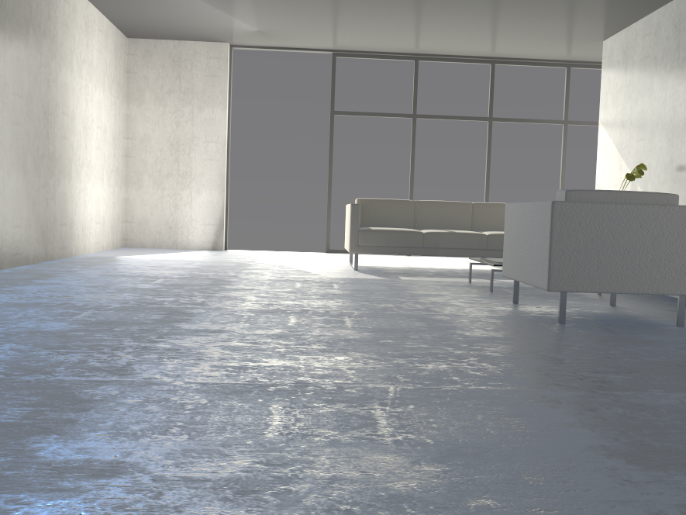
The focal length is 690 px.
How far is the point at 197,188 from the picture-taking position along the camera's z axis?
832cm

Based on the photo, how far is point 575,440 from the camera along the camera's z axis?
1568 millimetres

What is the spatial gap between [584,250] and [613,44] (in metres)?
4.90

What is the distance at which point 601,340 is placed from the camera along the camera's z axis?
292cm

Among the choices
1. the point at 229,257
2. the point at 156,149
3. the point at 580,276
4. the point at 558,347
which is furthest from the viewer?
the point at 156,149

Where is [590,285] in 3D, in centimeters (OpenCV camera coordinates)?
(119, 14, 332)

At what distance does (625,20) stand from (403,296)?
14.3ft

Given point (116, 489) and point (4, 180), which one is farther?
point (4, 180)

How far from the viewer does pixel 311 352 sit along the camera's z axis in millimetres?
2447

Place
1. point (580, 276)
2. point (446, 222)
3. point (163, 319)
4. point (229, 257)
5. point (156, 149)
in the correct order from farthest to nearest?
point (156, 149) > point (229, 257) > point (446, 222) > point (580, 276) > point (163, 319)

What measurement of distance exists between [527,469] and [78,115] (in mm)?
6201

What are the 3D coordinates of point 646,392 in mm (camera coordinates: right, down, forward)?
(896, 399, 2032)

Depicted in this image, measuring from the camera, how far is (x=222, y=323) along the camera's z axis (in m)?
3.00

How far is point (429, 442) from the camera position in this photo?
1.52 m

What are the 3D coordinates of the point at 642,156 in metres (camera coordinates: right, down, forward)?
(2.88, -0.97, 6.60)

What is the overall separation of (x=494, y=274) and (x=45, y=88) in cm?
419

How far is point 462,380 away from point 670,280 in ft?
5.77

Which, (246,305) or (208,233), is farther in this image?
(208,233)

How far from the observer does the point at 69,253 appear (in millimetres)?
6442

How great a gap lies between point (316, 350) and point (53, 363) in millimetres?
879

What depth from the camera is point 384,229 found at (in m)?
6.09

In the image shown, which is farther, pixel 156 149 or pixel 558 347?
pixel 156 149

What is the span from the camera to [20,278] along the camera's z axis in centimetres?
454
